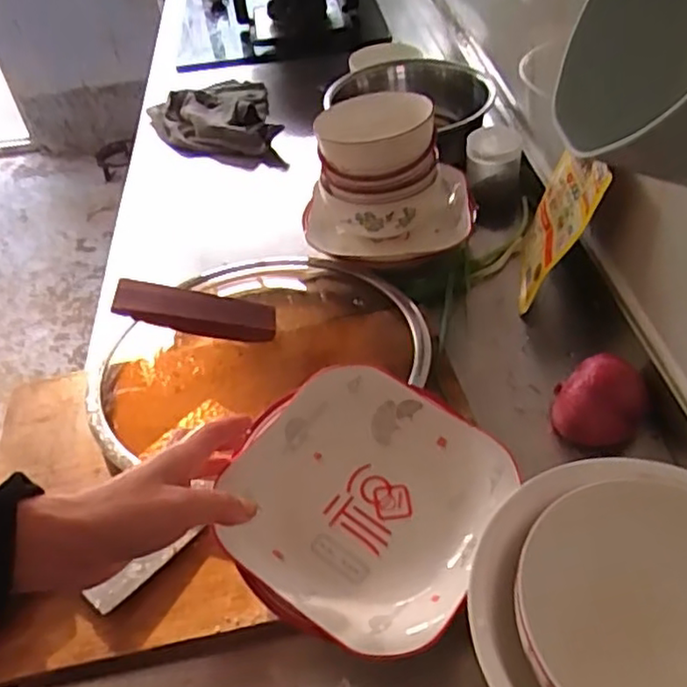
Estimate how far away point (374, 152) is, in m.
0.725
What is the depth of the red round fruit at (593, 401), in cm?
60.3
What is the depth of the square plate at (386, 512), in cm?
50.6
